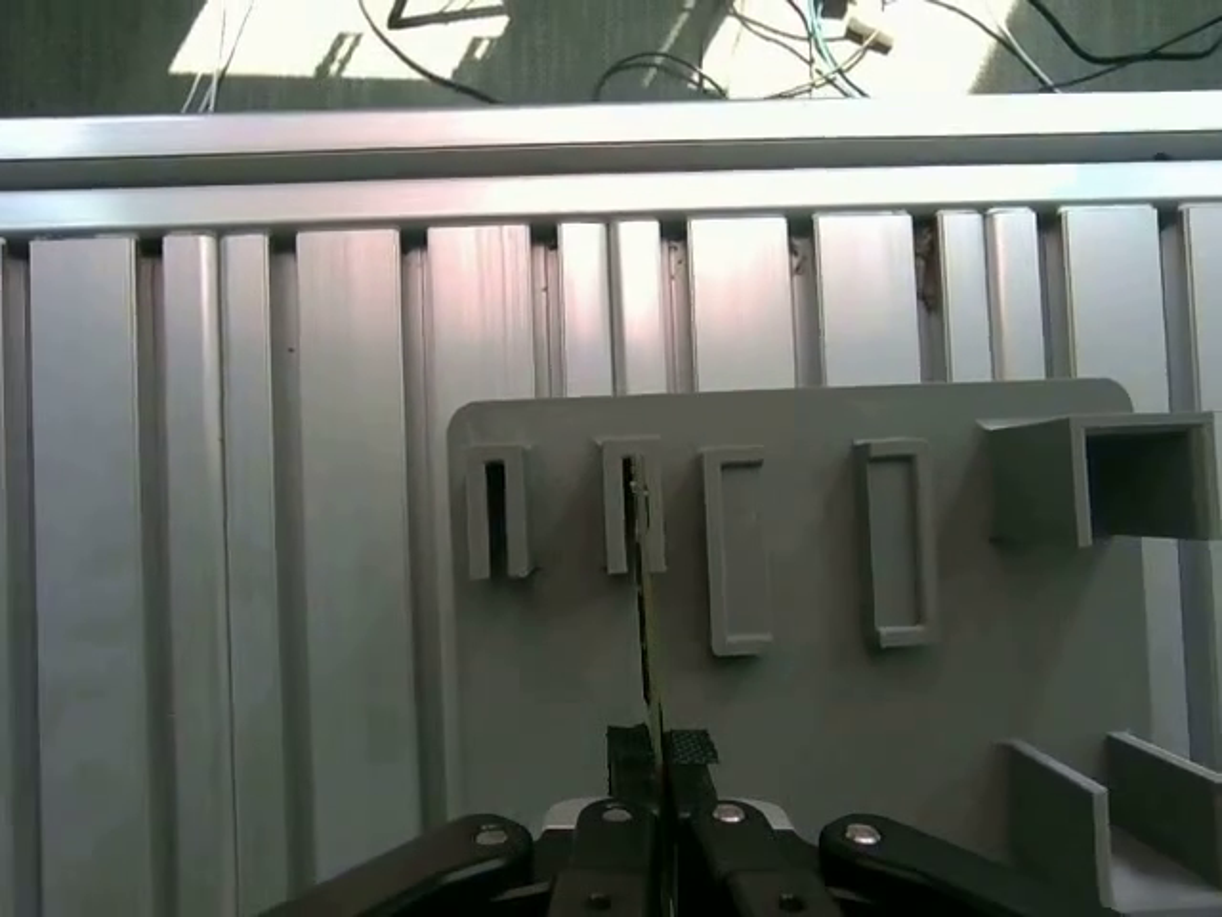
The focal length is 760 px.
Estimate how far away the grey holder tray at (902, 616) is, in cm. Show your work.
Actual size: about 20.6 cm
Edge pixels: (457, 646), (1146, 646)
Size in pixels = 1146 - 457 = 689 px
Distance from the camera = focal length * actual size / size in pixels = 760 * 20.6 / 689 = 22.7 cm
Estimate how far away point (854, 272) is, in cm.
23.4
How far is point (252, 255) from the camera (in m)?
0.229
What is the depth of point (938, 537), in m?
0.224
